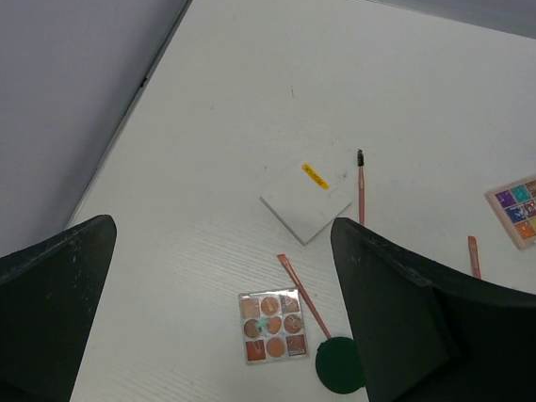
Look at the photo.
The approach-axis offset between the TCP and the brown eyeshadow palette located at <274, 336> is 35 millimetres.
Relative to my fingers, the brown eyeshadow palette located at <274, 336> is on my right.
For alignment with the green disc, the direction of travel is right.
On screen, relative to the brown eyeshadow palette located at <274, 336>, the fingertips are higher.
